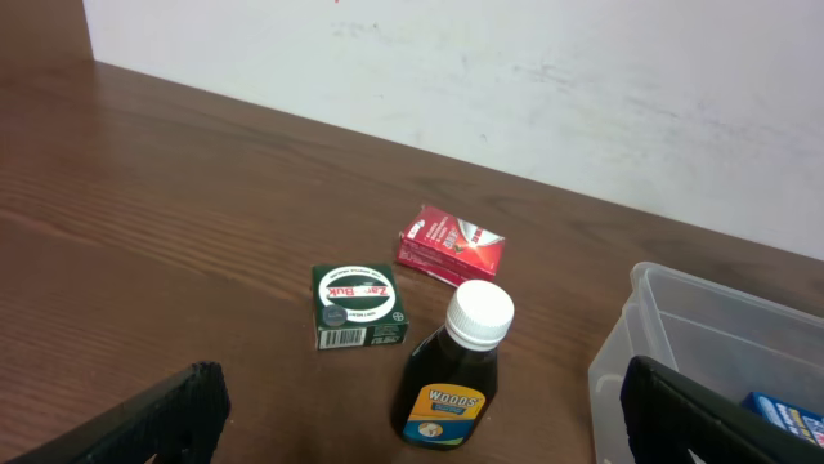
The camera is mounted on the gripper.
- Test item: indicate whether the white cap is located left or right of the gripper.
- The white cap lies to the gripper's right.
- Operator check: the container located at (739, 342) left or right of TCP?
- To line up with the container located at (739, 342), the gripper must shift right.
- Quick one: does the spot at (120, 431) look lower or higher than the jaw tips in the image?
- In the image, the spot at (120, 431) appears lower than the jaw tips.
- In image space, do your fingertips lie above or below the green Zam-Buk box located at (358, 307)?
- In the image, the fingertips are below the green Zam-Buk box located at (358, 307).
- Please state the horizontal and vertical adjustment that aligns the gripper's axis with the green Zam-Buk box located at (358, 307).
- In the end effector's frame, pointing the fingers straight at the green Zam-Buk box located at (358, 307) calls for a shift of 39 millimeters left and 104 millimeters down.
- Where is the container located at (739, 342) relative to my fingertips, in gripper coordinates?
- The hand-frame displacement from the fingertips to the container located at (739, 342) is 246 millimeters right, 139 millimeters down and 175 millimeters forward.
